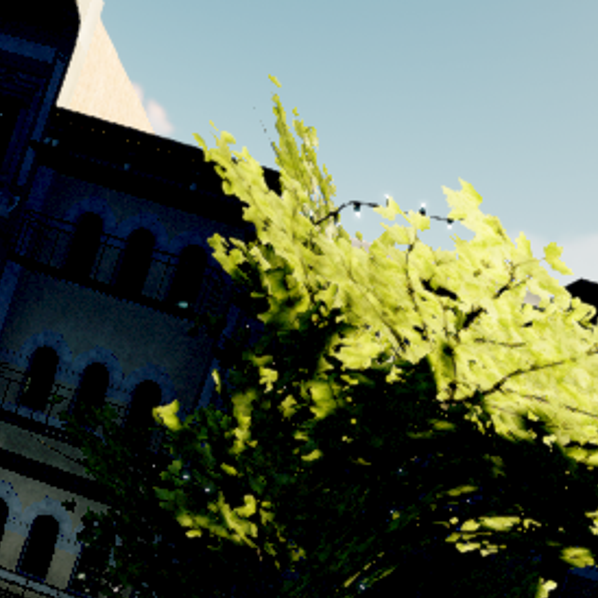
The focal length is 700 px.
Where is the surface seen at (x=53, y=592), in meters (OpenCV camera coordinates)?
(-4.27, 5.07, 11.13)

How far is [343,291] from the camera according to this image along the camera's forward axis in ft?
17.1

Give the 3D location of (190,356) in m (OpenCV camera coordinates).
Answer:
(-1.92, 1.04, 11.98)

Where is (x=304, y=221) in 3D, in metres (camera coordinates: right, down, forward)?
(0.01, -0.51, 4.97)

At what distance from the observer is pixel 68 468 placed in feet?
38.1

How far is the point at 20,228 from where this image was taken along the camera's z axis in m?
11.1

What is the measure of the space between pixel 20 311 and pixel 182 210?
3.39 meters

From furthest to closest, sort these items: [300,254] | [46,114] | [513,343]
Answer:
[46,114] → [300,254] → [513,343]

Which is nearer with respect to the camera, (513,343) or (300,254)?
(513,343)

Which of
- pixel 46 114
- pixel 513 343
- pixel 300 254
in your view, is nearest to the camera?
pixel 513 343

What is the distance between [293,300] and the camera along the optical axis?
222 inches

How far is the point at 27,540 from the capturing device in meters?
11.5

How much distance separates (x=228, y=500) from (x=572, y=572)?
20.1 ft

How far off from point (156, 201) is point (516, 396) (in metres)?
9.18

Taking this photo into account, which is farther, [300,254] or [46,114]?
[46,114]

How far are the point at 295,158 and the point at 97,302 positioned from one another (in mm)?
5839

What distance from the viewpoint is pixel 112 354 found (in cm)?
1197

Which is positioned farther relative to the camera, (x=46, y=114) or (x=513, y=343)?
(x=46, y=114)

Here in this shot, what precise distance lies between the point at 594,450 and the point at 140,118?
1480cm

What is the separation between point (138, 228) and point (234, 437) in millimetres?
7308

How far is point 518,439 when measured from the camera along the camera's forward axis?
472cm

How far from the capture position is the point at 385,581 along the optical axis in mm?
8825

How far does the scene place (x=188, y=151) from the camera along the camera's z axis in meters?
12.2
